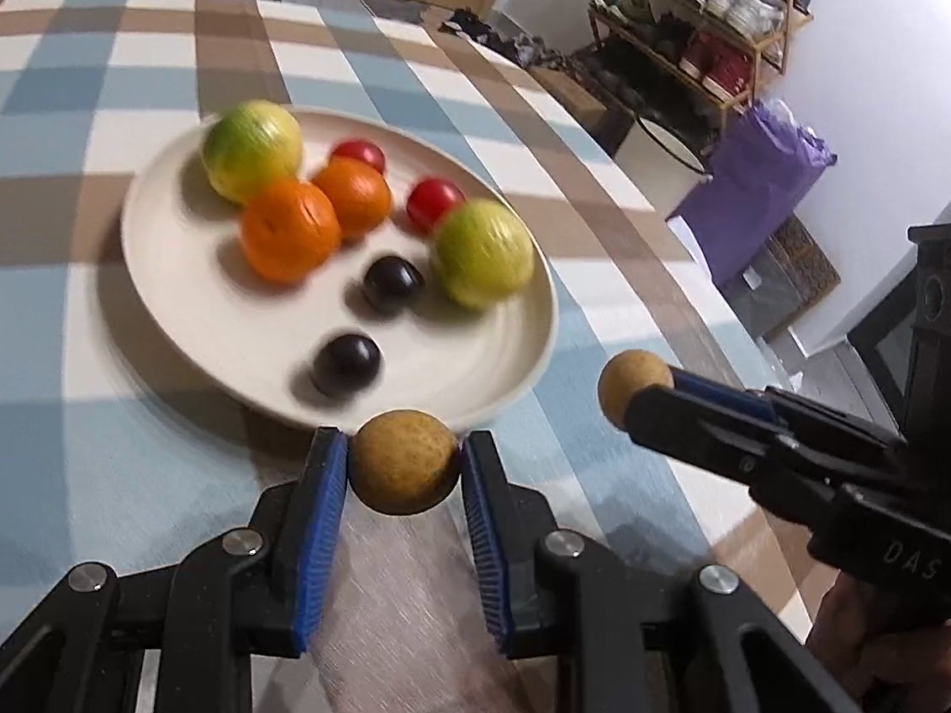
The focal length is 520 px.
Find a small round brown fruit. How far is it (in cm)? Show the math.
Location: (406, 474)
Opposite edges: (404, 409), (404, 515)
Apparent span = 515 - 409 = 106 px
True span ≈ 2.6 cm
Depth = focal length * true span / apparent span = 520 * 2.6 / 106 = 12.8 cm
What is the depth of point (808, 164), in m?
0.978
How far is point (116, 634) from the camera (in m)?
0.062
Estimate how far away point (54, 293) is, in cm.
17.4
